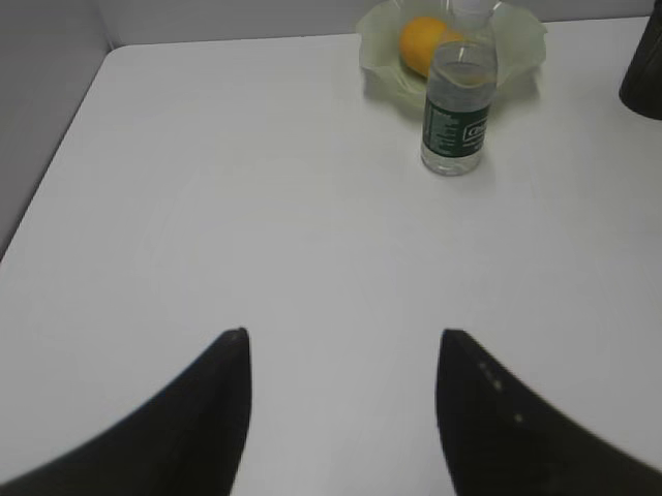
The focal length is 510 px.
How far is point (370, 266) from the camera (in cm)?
43.1
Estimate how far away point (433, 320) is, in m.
0.394
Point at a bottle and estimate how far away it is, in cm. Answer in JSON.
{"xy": [462, 69], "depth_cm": 42.3}
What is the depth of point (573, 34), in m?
0.660
